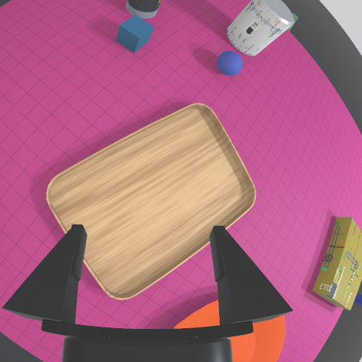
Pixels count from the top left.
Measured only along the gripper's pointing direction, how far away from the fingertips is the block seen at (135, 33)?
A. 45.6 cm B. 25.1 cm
B
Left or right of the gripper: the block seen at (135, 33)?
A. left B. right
A
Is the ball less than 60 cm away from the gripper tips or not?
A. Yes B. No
A
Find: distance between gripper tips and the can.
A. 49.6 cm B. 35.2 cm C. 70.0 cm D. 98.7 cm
B
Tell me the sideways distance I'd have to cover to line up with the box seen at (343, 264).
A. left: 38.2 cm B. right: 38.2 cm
B
